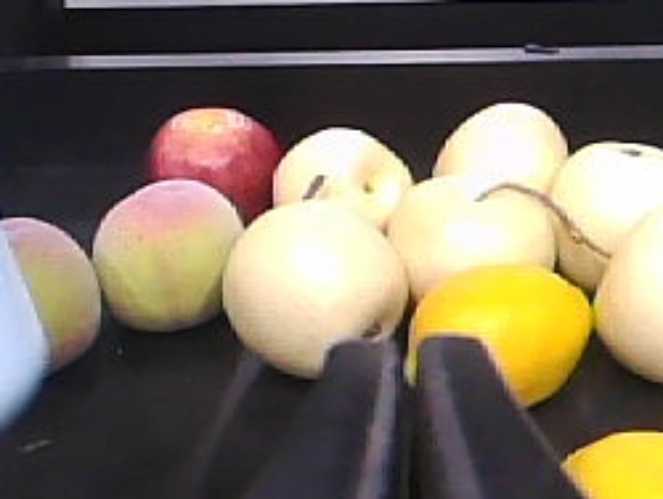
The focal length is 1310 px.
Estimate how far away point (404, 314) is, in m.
0.639
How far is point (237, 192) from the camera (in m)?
0.721
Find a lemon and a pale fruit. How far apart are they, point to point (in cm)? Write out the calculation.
Lemon: pixel (529, 314), depth ≈ 56.9 cm
Pale fruit: pixel (316, 280), depth ≈ 58.7 cm
Difference in the image plane ≈ 9.4 cm
Depth difference = 58.7 − 56.9 = 1.8 cm
Total distance = √(difference in the image plane² + depth difference²) = √(9.4² + 1.8²) = 9.6 cm
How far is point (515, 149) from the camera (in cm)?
69.5
